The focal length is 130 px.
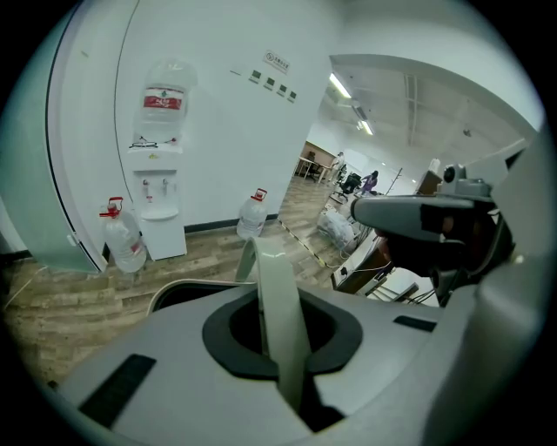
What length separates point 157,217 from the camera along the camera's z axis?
61.5cm

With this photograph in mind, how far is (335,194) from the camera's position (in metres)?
4.112

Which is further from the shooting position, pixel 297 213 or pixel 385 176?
pixel 385 176

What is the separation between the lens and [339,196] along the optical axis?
4.035 m

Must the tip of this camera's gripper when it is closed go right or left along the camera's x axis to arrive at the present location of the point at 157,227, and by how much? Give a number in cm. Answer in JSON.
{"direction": "left", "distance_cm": 76.1}

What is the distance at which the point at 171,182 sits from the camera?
23.18 inches

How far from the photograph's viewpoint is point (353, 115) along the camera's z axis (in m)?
3.258

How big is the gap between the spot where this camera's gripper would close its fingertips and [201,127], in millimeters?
1025

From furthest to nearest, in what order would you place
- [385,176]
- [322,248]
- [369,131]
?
[385,176], [369,131], [322,248]

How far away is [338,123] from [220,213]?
5388mm

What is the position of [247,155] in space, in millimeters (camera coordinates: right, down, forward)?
(-250, -549, 1026)

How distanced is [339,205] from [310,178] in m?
2.199

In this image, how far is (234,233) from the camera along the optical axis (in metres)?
1.337

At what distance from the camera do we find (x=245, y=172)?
43.98 inches

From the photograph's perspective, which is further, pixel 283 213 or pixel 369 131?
pixel 369 131

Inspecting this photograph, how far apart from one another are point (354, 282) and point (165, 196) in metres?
1.454

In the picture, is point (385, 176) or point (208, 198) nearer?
point (208, 198)

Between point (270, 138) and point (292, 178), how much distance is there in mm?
3199

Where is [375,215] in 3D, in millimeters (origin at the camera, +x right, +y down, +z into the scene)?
(89, -4, 103)

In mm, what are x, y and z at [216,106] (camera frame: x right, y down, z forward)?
(-400, -748, 654)

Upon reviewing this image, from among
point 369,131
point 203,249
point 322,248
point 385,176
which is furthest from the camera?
point 385,176

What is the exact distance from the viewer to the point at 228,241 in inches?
47.86

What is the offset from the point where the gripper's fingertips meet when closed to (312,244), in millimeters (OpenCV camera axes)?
(431, 248, 1502)

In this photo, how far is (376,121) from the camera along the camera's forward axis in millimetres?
3132

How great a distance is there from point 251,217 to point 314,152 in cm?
432.6

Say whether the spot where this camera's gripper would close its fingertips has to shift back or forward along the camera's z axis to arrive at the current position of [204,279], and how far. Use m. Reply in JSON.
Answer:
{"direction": "forward", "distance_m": 0.729}

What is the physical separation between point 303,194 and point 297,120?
211.9 cm
